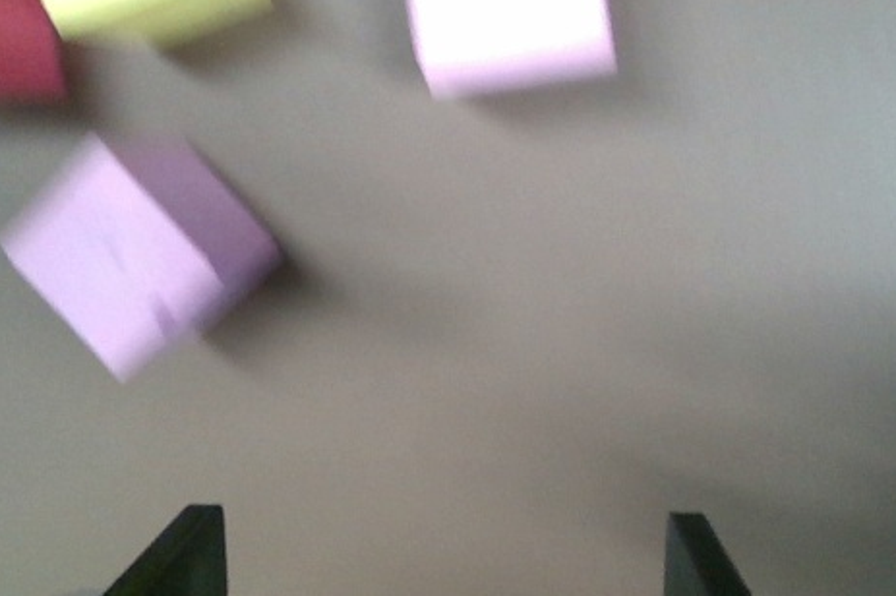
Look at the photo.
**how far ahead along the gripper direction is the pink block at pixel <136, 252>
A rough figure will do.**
around 4 inches

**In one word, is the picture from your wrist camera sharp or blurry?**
Blurry

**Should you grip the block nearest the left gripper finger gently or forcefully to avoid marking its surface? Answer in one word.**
Gently

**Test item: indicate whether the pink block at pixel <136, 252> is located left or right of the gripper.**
left

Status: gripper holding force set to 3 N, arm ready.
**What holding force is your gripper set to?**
3 N

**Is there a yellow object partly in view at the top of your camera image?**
Yes, there is.

